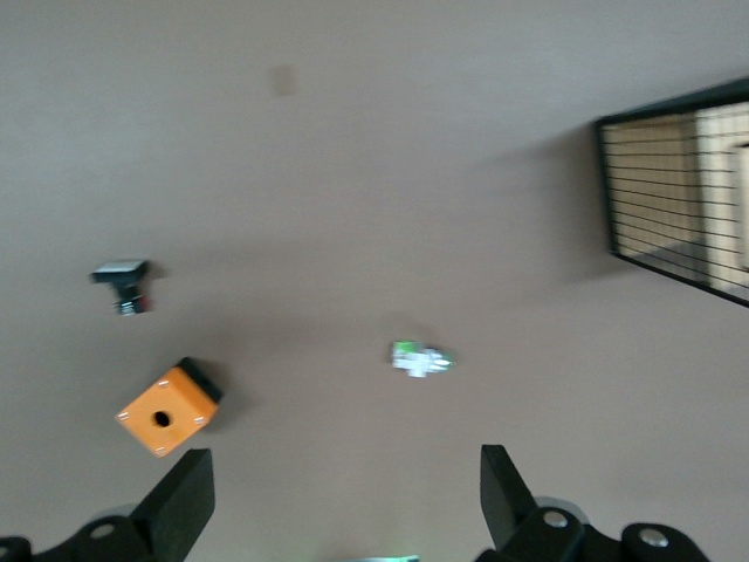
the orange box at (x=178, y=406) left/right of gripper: Left
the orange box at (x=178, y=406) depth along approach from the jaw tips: 34 centimeters
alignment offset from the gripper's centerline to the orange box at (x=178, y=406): 22 centimeters left, 10 centimeters down
